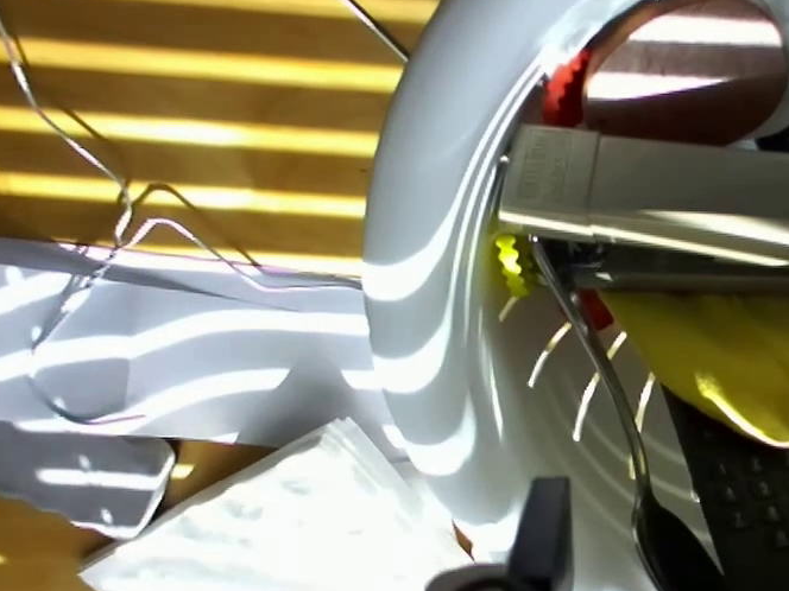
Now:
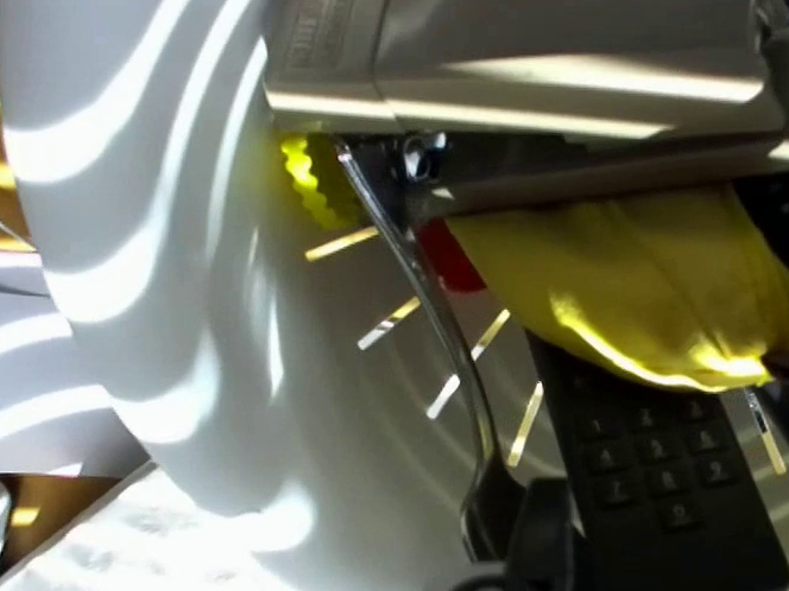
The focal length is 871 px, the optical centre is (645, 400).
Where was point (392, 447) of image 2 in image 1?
[562, 470]
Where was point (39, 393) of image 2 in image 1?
[211, 375]
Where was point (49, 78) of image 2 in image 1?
[402, 232]
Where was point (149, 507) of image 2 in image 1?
[300, 475]
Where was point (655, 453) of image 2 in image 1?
[763, 492]
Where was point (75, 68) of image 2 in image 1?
[419, 225]
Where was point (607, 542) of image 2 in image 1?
[734, 557]
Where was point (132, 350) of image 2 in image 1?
[426, 412]
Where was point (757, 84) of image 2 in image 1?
out of view
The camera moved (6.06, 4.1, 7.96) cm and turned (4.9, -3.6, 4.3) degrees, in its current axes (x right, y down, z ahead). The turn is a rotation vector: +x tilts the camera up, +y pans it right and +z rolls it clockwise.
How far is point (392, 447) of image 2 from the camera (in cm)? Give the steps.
In image 1: (562, 470)
Lens distortion: small
With the camera's turn undone = (562, 470) rotated by (-4.9, 3.6, -4.3) degrees = (625, 549)
Parallax in x = 625 − 392 = 233 px
Pixels from centre = 625 − 645 = -20 px
Depth = (focal length × move right − pixels from centre × move ahead) ÷ parallax = (871 × 6.06 − (-20) × 7.96) ÷ 233 = (5278.26 − (-159.2)) ÷ 233 = 5437.46 ÷ 233 = 23.3 cm
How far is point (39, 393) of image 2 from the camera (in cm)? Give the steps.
In image 1: (211, 375)
Lens distortion: small
With the camera's turn undone = (211, 375) rotated by (-4.9, 3.6, -4.3) degrees = (278, 479)
Parallax in x = 278 − 39 = 239 px
Pixels from centre = 278 − 645 = -367 px
Depth = (focal length × move right − pixels from centre × move ahead) ÷ parallax = (871 × 6.06 − (-367) × 7.96) ÷ 239 = (5278.26 − (-2921.32)) ÷ 239 = 8199.58 ÷ 239 = 34.3 cm
